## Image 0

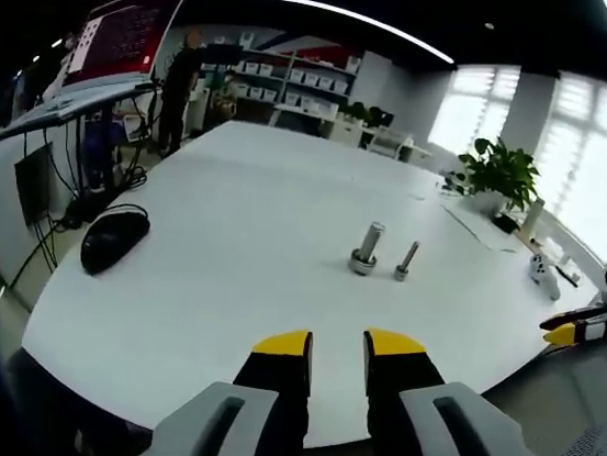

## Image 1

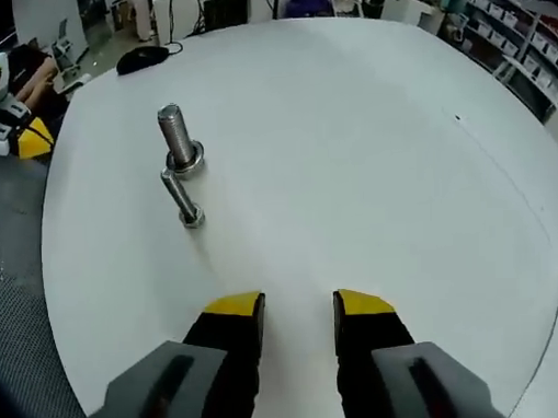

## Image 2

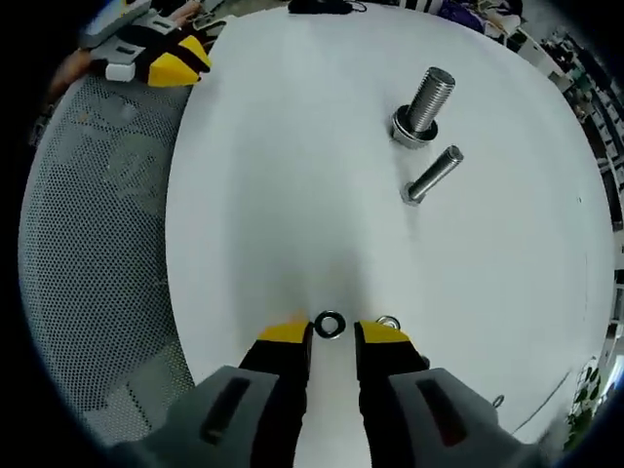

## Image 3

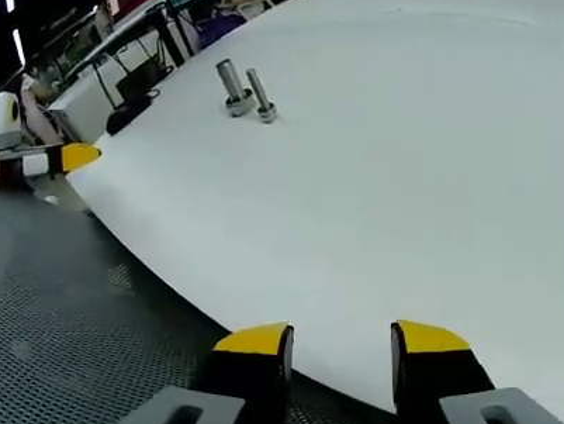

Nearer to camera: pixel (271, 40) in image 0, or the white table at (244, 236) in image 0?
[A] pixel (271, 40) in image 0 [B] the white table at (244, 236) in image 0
B

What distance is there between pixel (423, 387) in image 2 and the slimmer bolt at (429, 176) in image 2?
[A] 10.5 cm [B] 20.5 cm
A

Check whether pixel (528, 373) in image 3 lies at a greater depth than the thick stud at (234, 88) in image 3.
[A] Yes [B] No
B

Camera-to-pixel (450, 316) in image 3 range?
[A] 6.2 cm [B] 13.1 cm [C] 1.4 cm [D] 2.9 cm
B

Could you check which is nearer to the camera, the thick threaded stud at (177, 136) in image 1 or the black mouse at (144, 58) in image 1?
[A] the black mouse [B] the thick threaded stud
B

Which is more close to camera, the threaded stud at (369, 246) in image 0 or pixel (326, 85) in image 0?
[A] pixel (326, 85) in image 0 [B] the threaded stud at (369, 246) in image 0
B

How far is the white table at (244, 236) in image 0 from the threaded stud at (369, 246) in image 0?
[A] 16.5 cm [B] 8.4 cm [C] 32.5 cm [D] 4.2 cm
A

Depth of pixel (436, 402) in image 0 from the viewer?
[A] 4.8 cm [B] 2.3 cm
A

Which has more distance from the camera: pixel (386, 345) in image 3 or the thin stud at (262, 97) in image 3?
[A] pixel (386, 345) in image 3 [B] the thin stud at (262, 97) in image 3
B

